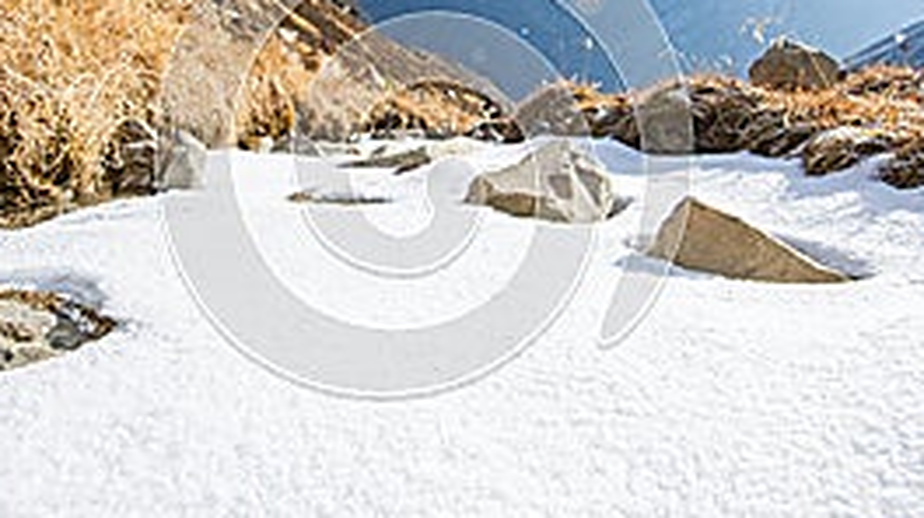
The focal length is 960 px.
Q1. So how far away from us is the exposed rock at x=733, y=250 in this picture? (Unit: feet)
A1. 6.5 feet

